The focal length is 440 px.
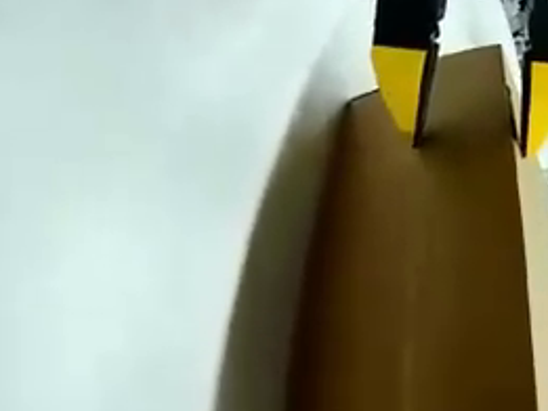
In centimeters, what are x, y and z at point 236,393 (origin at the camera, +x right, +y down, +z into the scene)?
(-1.7, 6.4, 14.8)

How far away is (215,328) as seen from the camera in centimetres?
15.1

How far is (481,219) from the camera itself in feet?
0.470

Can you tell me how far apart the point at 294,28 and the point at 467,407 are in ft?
0.686

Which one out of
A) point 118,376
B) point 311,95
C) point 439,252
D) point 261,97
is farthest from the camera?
point 311,95

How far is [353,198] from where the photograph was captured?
199 mm

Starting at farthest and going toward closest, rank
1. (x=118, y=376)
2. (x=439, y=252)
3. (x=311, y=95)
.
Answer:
(x=311, y=95) → (x=439, y=252) → (x=118, y=376)

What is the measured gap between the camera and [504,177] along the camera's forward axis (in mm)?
149

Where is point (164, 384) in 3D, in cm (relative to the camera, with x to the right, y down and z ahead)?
(-3.7, 5.1, 12.8)

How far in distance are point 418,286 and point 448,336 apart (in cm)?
2.4

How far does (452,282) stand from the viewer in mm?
134

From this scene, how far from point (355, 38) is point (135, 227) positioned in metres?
0.223

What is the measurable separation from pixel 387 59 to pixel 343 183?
0.066 m

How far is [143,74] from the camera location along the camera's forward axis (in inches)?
5.97

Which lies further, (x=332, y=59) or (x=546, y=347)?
(x=332, y=59)

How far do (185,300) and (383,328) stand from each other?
0.068 metres

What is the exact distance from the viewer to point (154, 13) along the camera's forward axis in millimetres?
159

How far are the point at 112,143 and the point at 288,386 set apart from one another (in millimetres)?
113

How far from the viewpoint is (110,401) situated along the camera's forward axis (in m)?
0.112

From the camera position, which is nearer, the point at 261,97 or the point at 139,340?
the point at 139,340

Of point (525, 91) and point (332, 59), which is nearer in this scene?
point (525, 91)

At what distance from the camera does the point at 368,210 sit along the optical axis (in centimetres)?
18.6

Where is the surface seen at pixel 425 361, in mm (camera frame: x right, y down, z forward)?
(45, 48, 123)
